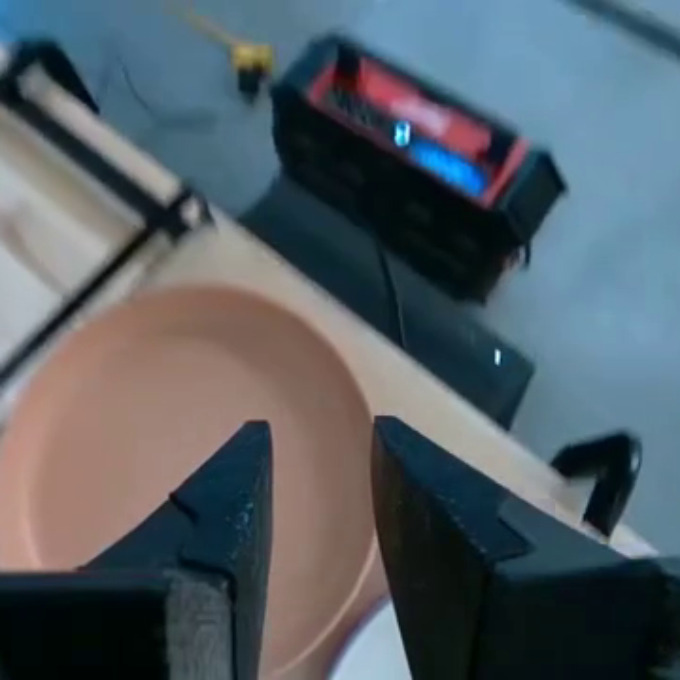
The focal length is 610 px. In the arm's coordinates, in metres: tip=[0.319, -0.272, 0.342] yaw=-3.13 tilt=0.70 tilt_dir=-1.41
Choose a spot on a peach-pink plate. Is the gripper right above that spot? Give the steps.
Peach-pink plate: pixel (140, 454)
Going straight down, the gripper lands at: (337, 508)
Error right in the picture ≈ -0.102 m
Error up in the picture ≈ 0.030 m
Picture right, in the arm's axes = (cos(yaw), sin(yaw)) = (cos(-3.13), sin(-3.13)) = (-1.000, -0.012)
Picture up, in the arm's axes = (-sin(yaw), cos(yaw)) = (0.012, -1.000)
Move = error right × picture right + error up × picture up = -0.102 × (-1.000, -0.012) + 0.030 × (0.012, -1.000) = (0.102, -0.029) m
New position = tip + move = (0.319, -0.272) + (0.102, -0.029) = (0.421, -0.301) m
Length of the move = √(0.102² + (-0.029)²) = 0.106 m
Lined up (within 0.02 m)? 0.106 ≥ 0.02, so no
